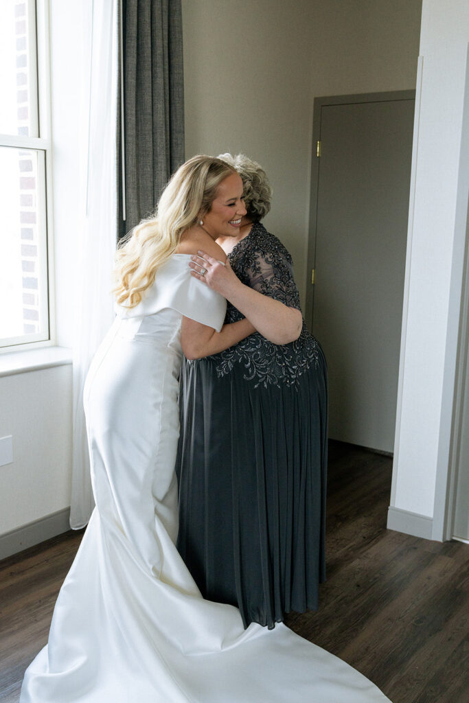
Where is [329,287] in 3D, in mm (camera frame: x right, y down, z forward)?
(622, -417, 4469)

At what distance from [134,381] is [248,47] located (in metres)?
2.51

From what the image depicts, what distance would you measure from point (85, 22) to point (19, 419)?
1.69 m

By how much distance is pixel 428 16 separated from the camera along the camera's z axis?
9.60ft

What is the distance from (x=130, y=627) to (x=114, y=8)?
240 cm

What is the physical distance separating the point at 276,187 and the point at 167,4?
55.1 inches

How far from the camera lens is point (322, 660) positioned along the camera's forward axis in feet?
7.14

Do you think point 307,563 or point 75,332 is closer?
point 307,563

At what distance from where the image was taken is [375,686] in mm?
2074

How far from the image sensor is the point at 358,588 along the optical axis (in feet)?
8.95

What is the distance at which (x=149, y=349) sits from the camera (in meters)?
2.15

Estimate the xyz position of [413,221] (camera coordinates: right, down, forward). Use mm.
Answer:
(806, -586, 3064)

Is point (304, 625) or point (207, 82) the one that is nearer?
point (304, 625)

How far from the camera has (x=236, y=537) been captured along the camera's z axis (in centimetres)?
228

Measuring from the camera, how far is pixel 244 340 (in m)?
2.26

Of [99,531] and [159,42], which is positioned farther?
[159,42]

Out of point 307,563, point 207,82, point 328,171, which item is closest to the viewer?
point 307,563

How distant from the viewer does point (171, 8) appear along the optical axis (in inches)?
121

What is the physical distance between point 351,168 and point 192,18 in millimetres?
1379

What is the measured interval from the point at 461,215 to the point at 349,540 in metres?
1.54

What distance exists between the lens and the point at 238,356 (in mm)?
2254

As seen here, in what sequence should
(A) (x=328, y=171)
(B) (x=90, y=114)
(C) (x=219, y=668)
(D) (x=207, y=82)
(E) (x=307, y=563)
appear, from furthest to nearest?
1. (A) (x=328, y=171)
2. (D) (x=207, y=82)
3. (B) (x=90, y=114)
4. (E) (x=307, y=563)
5. (C) (x=219, y=668)

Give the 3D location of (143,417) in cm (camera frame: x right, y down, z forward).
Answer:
(-28, 21, 213)
